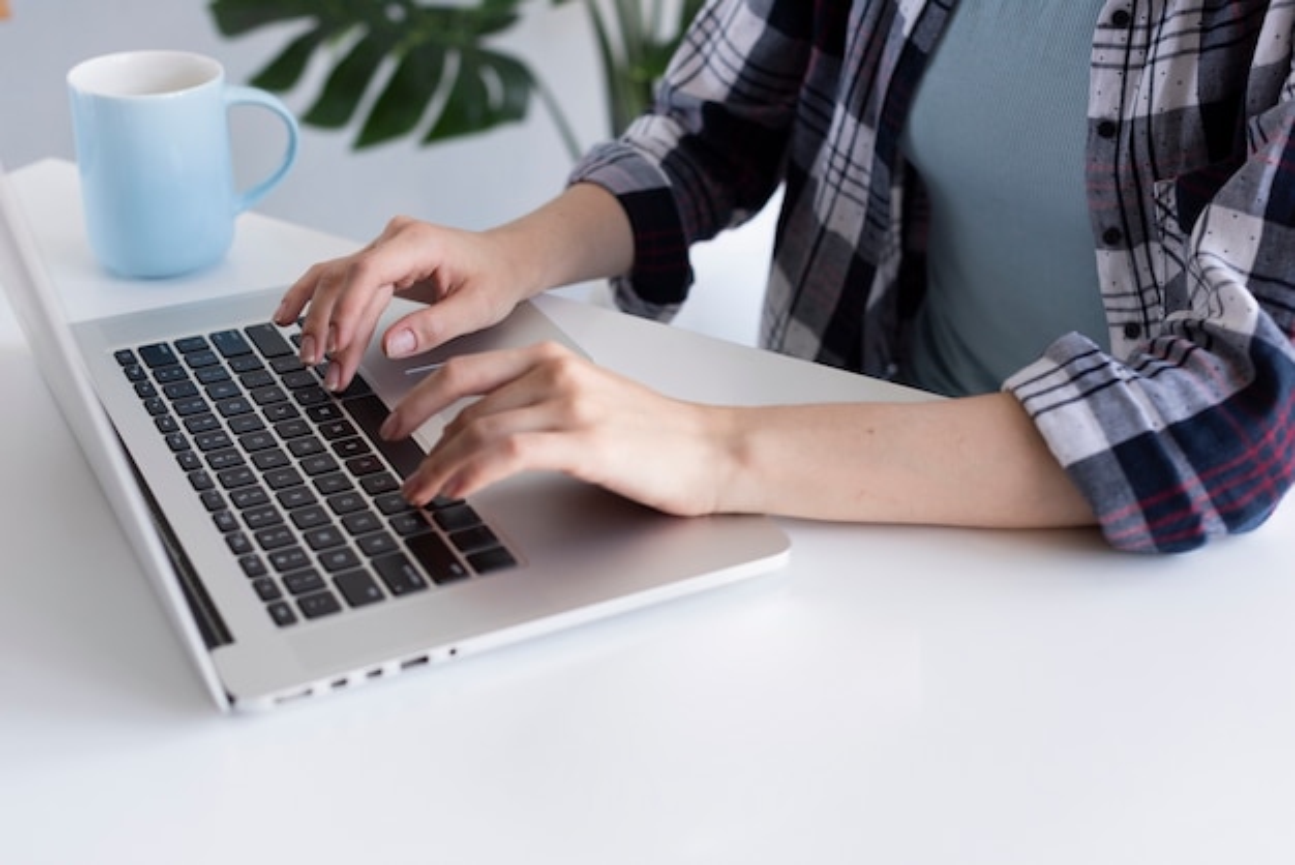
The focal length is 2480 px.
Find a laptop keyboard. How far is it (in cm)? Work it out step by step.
Position in the image: (303, 476)
Opposite edges: (125, 348), (443, 584)
Span in pixels = sqrt((443 - 125)^2 + (584 - 348)^2) = 396 px
Real span: about 18.1 cm
Distance from the camera = focal length * real span / span in pixels = 2480 * 18.1 / 396 = 113.4 cm
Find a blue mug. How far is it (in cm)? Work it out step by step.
Position in the image: (162, 160)
Opposite edges: (154, 52), (172, 274)
Span in pixels = sqrt((172 - 154)^2 + (274 - 52)^2) = 223 px
Real span: about 12.1 cm
Distance from the camera = focal length * real span / span in pixels = 2480 * 12.1 / 223 = 134.6 cm
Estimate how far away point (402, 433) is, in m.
1.153
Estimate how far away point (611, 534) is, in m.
1.103
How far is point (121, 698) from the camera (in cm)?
102.8
